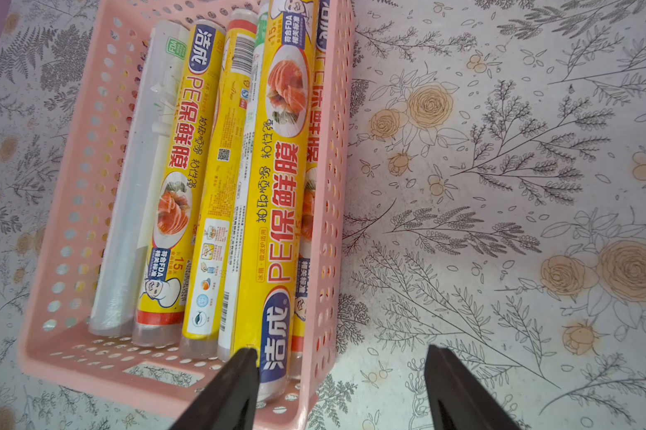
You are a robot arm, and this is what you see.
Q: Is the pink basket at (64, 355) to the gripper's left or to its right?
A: left
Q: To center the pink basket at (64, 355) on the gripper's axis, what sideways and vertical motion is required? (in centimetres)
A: left: 23.0; down: 11.6
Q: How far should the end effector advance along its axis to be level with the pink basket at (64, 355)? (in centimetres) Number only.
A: 9.2
